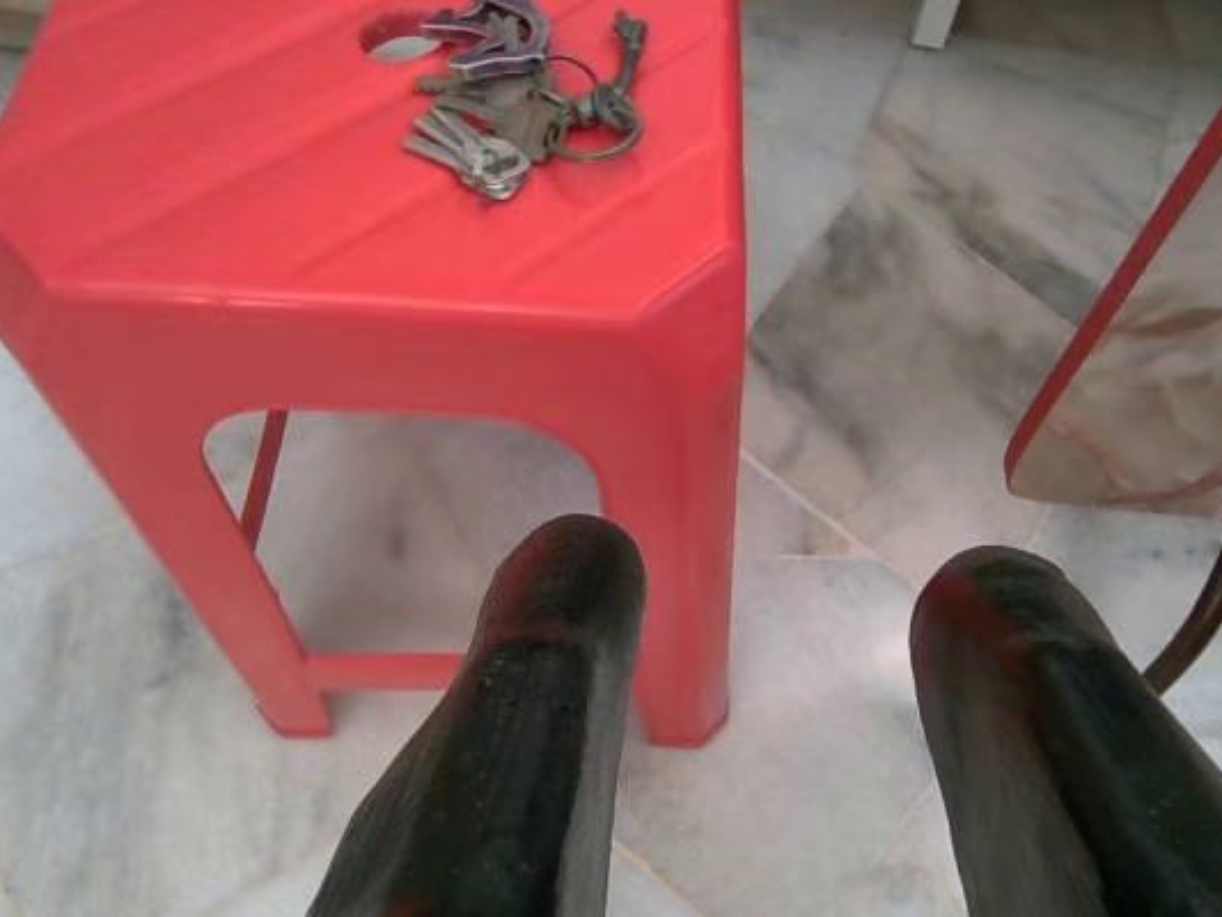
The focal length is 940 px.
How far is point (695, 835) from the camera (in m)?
0.684
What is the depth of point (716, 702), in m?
0.654
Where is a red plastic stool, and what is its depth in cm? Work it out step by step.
Position in the image: (214, 241)
Endpoints: (28, 372), (741, 372)
Span in the image = 741 - 28 = 713 px
Actual span ~ 25.3 cm
Distance = focal length * actual span / span in the image = 940 * 25.3 / 713 = 33.4 cm
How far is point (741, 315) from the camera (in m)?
0.349
